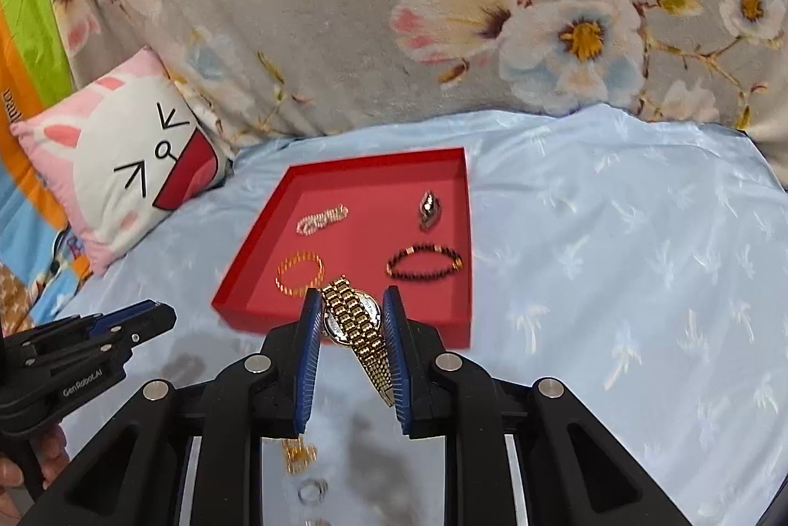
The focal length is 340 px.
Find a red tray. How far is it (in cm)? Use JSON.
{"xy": [380, 190], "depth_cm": 45.0}
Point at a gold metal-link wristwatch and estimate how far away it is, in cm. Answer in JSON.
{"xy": [340, 298], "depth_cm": 12.6}
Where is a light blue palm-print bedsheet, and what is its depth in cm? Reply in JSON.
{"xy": [631, 246], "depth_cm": 25.6}
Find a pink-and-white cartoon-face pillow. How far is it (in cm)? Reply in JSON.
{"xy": [122, 153], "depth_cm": 49.5}
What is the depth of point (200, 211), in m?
0.542
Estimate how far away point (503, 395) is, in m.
0.066
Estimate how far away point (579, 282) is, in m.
0.260
